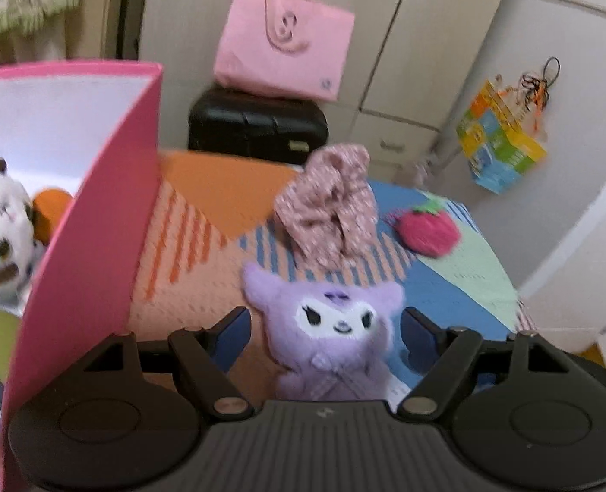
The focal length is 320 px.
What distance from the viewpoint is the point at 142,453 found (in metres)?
0.042

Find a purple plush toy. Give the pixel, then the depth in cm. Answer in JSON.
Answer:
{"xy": [334, 338], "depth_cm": 16.3}

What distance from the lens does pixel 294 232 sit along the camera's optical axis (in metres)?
0.224

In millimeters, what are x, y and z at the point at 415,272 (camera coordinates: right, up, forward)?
(98, -24, 271)

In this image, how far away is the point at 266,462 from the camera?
1.68 inches

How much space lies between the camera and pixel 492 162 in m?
0.681

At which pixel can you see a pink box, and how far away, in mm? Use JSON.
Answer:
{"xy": [86, 239], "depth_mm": 99}

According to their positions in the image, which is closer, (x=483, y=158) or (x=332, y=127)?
(x=483, y=158)

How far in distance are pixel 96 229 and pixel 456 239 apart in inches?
11.08

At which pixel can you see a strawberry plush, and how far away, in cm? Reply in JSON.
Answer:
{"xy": [427, 230], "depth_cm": 27.0}

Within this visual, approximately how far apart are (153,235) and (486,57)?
1.133 meters

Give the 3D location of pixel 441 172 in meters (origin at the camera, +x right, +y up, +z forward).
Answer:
(0.501, 0.267, 1.071)

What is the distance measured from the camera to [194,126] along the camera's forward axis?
70.5 cm

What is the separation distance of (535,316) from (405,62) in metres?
0.902

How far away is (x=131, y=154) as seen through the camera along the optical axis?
152 millimetres

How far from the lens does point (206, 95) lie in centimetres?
72.7

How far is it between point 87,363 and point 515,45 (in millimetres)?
1146

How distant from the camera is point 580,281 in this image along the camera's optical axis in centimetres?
67.5

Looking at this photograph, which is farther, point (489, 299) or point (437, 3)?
point (437, 3)

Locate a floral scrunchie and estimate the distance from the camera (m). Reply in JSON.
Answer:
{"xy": [330, 215], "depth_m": 0.251}
